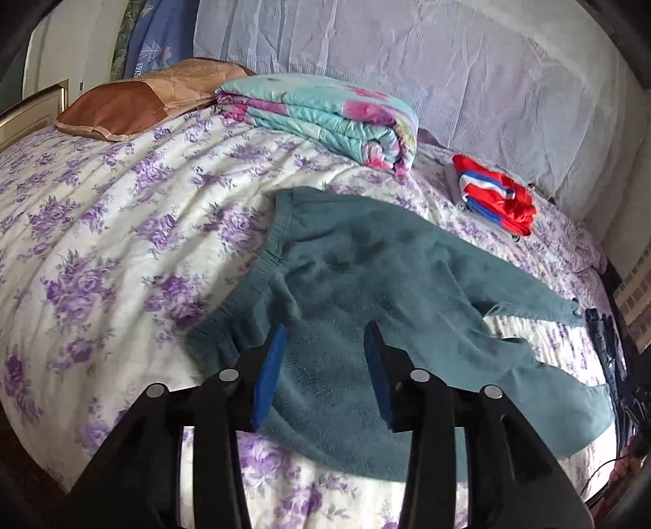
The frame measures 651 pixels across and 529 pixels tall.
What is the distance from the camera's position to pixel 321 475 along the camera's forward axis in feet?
0.321

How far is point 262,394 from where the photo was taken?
0.072 m

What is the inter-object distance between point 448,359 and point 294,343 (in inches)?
4.82

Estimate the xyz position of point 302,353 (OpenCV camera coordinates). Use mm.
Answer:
(-13, 50, 140)

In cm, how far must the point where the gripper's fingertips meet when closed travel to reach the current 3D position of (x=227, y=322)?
6.0

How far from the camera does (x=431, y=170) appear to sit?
0.597 m

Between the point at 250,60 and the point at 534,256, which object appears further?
the point at 250,60

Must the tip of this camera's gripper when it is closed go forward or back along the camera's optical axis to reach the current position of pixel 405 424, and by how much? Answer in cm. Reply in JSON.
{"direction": "back", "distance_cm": 6.8}

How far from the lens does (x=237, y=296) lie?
158 mm

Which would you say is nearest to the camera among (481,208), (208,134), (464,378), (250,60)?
(464,378)

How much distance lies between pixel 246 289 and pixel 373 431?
123 millimetres

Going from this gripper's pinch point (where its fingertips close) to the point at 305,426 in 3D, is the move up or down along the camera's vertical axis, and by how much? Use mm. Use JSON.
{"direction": "down", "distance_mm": 50}

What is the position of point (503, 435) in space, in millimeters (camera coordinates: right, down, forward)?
(50, 47, 43)

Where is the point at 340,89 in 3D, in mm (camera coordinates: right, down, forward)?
(41, -426, 489)

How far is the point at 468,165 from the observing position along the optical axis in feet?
1.632

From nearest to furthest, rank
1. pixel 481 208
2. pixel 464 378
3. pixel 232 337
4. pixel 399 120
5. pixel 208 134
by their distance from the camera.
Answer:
1. pixel 232 337
2. pixel 464 378
3. pixel 208 134
4. pixel 399 120
5. pixel 481 208

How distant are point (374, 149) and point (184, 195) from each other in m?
0.330

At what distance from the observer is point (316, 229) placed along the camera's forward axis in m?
0.241

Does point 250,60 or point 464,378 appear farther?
point 250,60

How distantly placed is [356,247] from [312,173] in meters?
0.160

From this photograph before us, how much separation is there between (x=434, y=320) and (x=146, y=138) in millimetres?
449

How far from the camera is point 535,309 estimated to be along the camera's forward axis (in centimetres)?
29.7

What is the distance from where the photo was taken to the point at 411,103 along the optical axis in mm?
653

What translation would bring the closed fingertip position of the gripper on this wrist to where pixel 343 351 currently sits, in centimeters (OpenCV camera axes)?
(1.3, 1.7, 1.6)

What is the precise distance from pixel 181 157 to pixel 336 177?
22.7cm

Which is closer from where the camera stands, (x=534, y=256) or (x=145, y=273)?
(x=145, y=273)

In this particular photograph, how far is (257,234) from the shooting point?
226 millimetres
